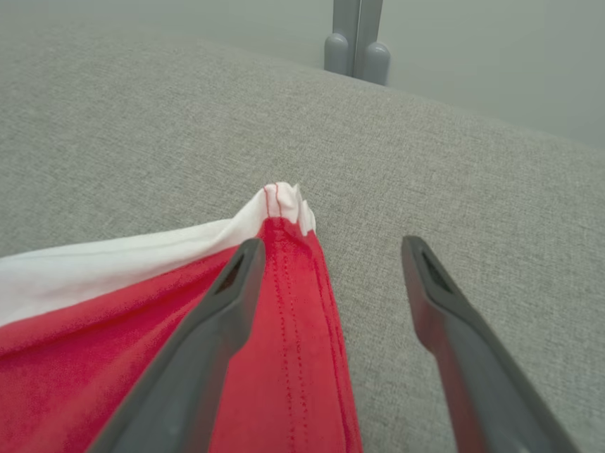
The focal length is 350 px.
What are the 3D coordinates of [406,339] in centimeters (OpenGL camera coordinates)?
(4.3, -4.6, -14.1)

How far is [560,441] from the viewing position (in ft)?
0.17

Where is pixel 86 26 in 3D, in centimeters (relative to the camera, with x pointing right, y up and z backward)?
(-18.5, 17.2, -29.7)

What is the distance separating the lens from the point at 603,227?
17.3cm

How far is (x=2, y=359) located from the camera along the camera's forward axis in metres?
0.12

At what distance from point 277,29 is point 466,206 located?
515 mm

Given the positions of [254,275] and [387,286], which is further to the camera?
[387,286]

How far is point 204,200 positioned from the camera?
182 millimetres

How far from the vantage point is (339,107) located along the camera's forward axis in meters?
0.23

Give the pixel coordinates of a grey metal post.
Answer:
(354, 32)

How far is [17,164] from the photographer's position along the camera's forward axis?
19.9cm

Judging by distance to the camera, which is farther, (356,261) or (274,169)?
(274,169)

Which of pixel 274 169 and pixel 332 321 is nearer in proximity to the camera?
pixel 332 321

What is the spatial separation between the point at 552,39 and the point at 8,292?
555 millimetres

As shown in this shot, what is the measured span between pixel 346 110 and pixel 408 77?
36.7cm

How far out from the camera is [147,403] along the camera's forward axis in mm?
58

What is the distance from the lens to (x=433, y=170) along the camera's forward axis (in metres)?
0.20

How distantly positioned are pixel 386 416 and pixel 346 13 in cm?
53.4
